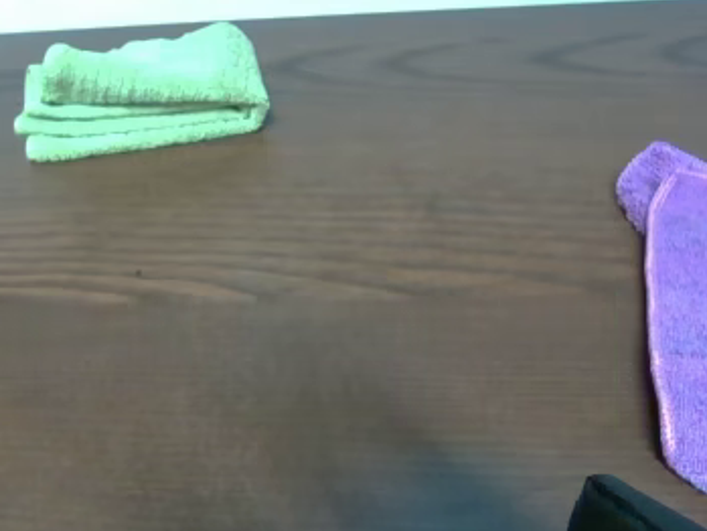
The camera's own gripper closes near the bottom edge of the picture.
<question>how far the lime-green cloth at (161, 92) from gripper fingers
A rough figure will do. Reply in plain English.</question>
<answer>About 36 centimeters straight-line.</answer>
